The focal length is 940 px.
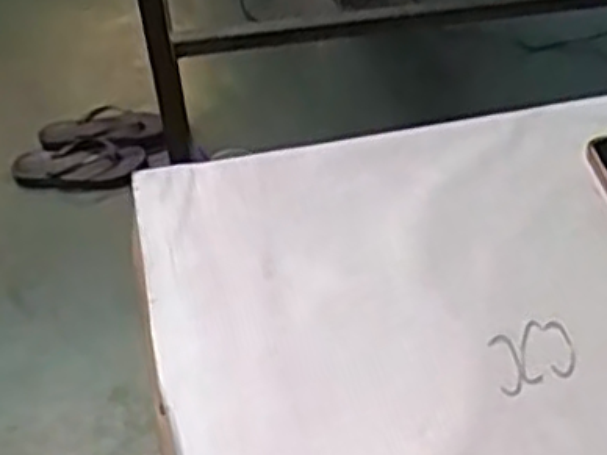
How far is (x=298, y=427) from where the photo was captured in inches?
19.23

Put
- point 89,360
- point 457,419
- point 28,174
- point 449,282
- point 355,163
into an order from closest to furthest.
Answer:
1. point 457,419
2. point 449,282
3. point 355,163
4. point 89,360
5. point 28,174

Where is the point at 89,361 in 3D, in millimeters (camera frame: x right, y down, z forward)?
(-331, 210, 1497)

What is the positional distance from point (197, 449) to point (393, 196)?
215 mm

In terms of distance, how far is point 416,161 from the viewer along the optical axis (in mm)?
634

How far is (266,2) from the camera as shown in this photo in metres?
2.495

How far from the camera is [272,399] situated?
0.499 m

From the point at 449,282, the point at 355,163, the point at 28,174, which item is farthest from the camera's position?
the point at 28,174

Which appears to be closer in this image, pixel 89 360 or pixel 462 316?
pixel 462 316

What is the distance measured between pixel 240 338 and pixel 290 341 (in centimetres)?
2.8

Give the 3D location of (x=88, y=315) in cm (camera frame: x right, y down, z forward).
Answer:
(-34.3, 14.1, 154.5)

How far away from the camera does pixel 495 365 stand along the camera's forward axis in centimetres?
51.6

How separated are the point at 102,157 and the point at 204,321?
1333 mm

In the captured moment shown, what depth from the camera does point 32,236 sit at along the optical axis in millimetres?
1726

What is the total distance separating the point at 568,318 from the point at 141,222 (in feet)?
0.877

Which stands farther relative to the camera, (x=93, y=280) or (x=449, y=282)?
(x=93, y=280)

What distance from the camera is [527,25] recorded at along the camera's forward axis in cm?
217.3

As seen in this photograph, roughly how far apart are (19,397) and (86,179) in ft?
1.599

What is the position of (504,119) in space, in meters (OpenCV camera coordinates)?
(0.143, -0.077, 0.664)

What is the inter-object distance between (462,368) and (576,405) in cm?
6.5

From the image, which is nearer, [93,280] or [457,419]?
[457,419]

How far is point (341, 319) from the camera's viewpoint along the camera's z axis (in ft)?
1.760

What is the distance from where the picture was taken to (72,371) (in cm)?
149.2
